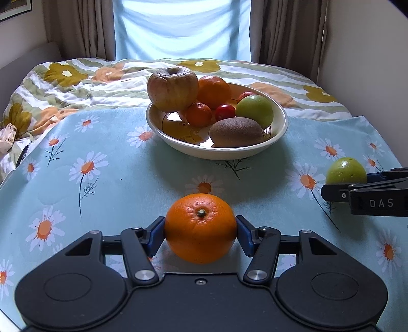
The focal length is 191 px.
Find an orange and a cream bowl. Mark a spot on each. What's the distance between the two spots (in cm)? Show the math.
Orange: pixel (200, 228), depth ≈ 12.0 cm
Cream bowl: pixel (279, 122), depth ≈ 24.5 cm
Offset across the image ≈ 15.5 cm
Depth offset = 24.5 - 12.0 = 12.5 cm
Distance = √(offset across the image² + depth offset²) = √(15.5² + 12.5²) = 19.9 cm
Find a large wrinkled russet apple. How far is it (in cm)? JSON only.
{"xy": [172, 88], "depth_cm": 21.6}
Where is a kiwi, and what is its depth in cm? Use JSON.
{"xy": [236, 132], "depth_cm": 21.0}
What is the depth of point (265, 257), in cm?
7.4
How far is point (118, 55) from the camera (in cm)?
130.0
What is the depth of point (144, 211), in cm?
18.5
